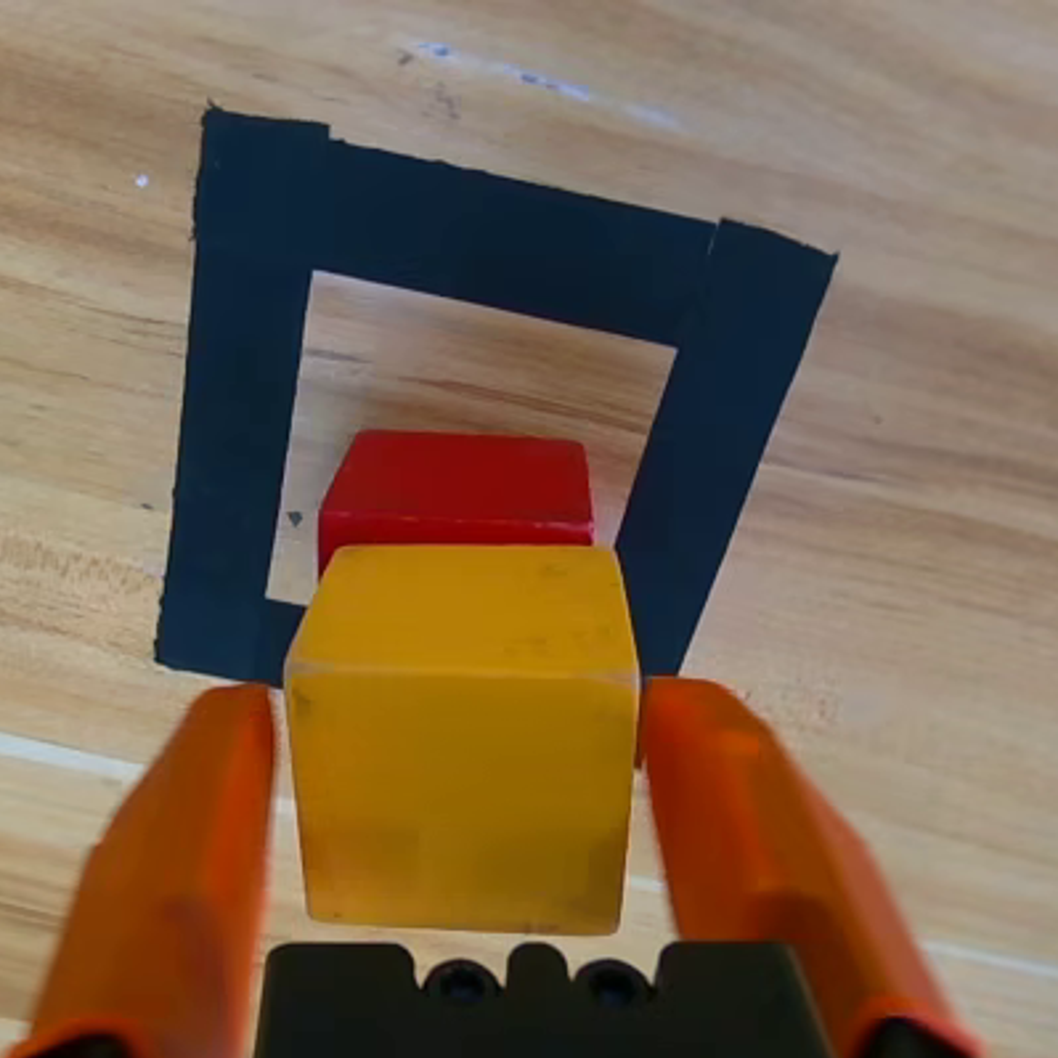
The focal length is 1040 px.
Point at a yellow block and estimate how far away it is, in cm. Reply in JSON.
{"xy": [462, 688], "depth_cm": 11.8}
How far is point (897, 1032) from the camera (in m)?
0.093
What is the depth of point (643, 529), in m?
0.189
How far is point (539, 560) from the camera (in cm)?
14.0
